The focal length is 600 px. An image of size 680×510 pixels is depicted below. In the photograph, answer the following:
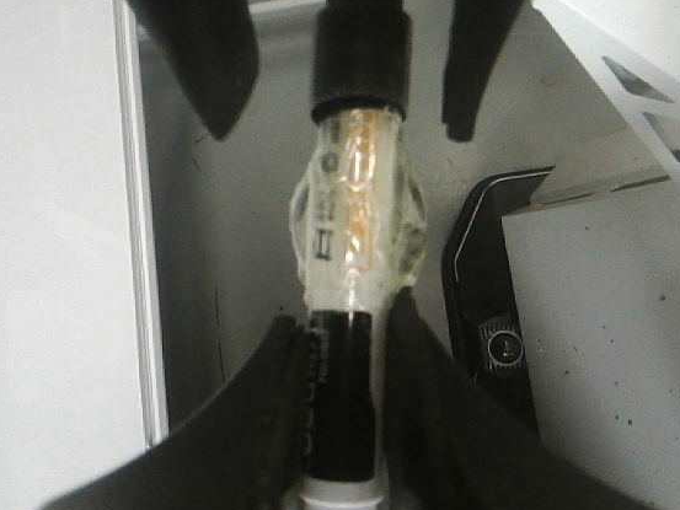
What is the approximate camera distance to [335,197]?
4.51 inches

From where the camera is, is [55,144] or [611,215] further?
[611,215]

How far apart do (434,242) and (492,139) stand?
0.219 meters

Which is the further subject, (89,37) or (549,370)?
(549,370)

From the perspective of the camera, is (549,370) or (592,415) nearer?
(592,415)

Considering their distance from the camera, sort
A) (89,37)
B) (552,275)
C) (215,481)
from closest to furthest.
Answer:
(215,481) < (89,37) < (552,275)

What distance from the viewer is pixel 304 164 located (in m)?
1.130

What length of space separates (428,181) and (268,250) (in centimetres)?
32.1

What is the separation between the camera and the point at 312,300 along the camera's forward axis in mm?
115

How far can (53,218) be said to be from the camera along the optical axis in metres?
0.376

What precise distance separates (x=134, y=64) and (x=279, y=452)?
420 millimetres

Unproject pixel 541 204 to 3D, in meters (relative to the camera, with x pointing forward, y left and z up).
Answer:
(0.836, -0.281, 0.070)

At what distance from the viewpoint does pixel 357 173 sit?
0.374 ft

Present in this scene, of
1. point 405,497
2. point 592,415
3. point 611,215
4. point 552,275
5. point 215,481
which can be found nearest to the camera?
point 215,481

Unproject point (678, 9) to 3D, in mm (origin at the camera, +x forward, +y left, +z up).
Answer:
(364, -208, 152)

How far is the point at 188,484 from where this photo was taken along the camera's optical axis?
0.064 meters

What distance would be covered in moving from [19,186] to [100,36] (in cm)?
13.0

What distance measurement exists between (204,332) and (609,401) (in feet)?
2.312

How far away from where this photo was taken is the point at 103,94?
1.372 feet

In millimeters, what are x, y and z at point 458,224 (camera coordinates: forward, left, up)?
(1047, -206, 54)

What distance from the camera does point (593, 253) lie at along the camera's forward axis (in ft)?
2.104

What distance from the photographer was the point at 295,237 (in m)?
0.123

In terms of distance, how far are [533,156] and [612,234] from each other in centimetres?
50.8
